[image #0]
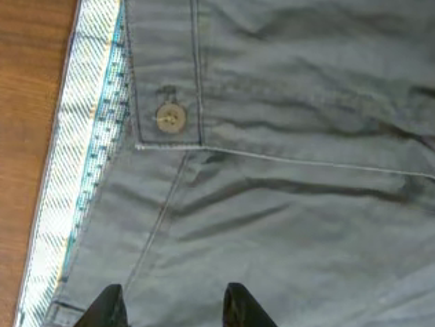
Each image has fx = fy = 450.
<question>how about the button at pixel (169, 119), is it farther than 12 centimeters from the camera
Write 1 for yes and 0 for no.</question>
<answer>1</answer>
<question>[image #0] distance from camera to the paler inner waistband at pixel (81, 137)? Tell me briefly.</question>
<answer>It's about 23.6 centimeters away.</answer>
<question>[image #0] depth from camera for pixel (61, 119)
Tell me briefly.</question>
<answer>It's about 23.3 centimeters away.</answer>
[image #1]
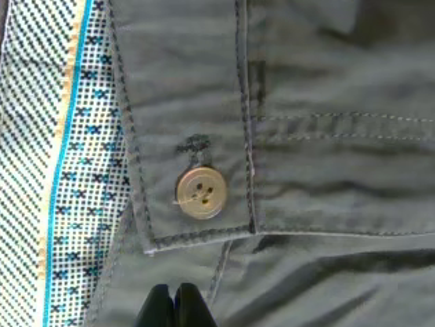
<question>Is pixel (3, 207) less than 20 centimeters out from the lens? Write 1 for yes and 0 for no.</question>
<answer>1</answer>
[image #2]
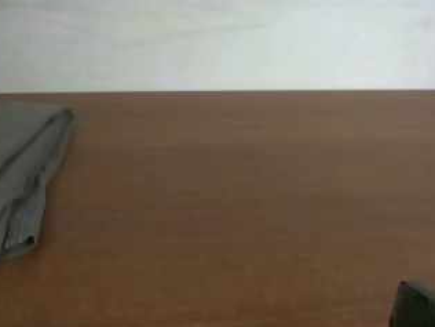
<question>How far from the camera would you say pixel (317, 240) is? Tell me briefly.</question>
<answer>Its depth is about 38.1 centimeters.</answer>
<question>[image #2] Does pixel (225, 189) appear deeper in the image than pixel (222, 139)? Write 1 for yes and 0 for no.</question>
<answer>0</answer>
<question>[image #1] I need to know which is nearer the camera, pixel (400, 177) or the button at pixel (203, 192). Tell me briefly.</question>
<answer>It looks like the button at pixel (203, 192) is nearer.</answer>
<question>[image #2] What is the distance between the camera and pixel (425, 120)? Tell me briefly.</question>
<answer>Close to 59.4 centimeters.</answer>
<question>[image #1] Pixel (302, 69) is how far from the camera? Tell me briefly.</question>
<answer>Maybe 15.3 centimeters.</answer>
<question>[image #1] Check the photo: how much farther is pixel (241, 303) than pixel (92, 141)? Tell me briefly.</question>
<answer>Pixel (241, 303) is 3.3 centimeters farther back.</answer>
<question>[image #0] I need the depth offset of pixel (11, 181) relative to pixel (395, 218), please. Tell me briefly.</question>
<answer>Something like -5.2 centimeters.</answer>
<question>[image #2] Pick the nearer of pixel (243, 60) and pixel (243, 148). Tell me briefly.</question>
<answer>Pixel (243, 148) is closer to the camera.</answer>
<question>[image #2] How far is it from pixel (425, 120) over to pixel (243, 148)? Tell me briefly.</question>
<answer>About 25.9 centimeters.</answer>
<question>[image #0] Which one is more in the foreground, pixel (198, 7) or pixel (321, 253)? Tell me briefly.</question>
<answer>Pixel (198, 7), I think.</answer>
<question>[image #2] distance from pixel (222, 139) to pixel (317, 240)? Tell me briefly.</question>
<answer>That's roughly 17.9 centimeters.</answer>
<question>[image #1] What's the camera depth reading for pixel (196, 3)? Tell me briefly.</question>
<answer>Estimated at 13.2 centimeters.</answer>
